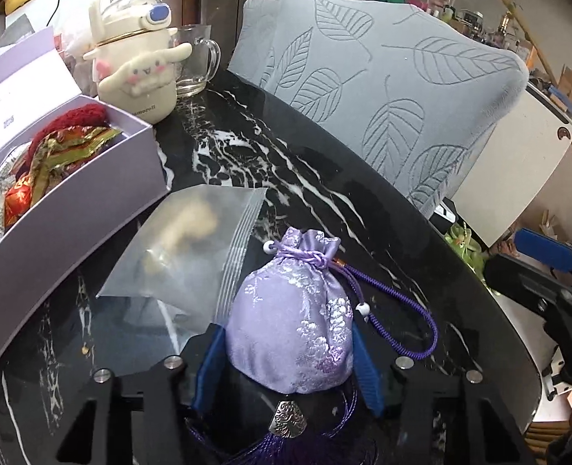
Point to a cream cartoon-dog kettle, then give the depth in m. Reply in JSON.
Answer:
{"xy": [140, 74], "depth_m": 0.172}

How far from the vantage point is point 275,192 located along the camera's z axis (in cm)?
18.8

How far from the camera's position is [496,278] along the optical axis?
0.087 metres

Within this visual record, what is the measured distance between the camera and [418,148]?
26.8 centimetres

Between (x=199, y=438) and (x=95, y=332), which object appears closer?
(x=199, y=438)

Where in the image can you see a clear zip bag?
(189, 250)

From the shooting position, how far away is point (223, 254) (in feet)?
0.472

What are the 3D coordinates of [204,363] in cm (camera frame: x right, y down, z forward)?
(-2.9, 4.5, 7.5)

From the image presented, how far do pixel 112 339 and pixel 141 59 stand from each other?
0.234m

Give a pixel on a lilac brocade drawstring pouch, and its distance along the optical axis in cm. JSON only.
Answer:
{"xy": [293, 319], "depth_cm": 9.4}

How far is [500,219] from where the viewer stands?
1034 mm

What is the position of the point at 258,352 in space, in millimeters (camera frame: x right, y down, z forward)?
(-11, 48, 93)

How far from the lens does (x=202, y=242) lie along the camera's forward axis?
0.472ft

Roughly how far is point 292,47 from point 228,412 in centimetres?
50.3

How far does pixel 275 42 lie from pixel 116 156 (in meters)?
0.421

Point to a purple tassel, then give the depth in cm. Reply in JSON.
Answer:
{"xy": [287, 462], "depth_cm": 7.5}

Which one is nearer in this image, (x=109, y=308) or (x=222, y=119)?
(x=109, y=308)

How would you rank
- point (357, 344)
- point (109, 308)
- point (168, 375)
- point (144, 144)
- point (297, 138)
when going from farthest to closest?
point (297, 138) > point (144, 144) > point (109, 308) > point (357, 344) > point (168, 375)

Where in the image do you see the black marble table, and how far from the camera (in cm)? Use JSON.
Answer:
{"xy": [287, 168], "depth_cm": 21.0}

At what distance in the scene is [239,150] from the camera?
22.0 centimetres

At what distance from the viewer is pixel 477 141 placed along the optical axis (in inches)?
8.55

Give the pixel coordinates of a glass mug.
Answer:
[201, 66]

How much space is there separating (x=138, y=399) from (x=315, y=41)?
482mm
